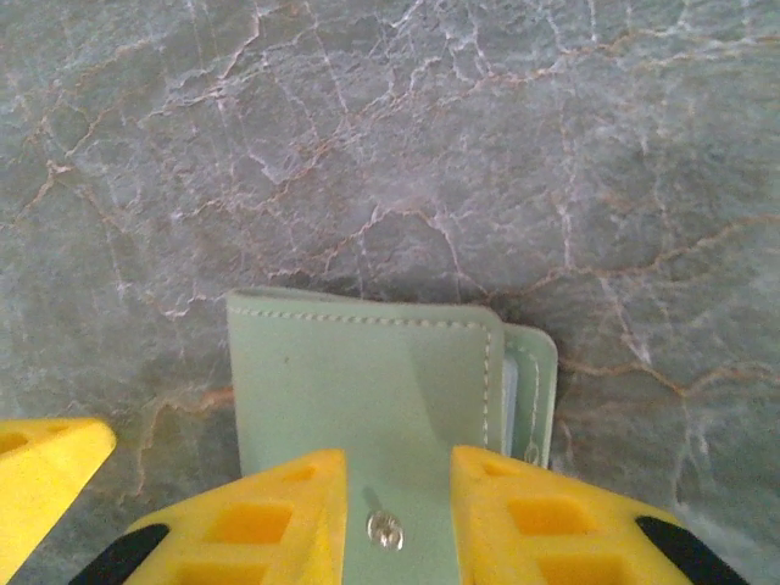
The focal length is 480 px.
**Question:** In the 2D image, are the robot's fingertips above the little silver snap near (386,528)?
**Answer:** yes

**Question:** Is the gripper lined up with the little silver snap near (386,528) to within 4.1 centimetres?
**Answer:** yes

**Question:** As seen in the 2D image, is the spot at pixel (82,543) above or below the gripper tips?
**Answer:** below

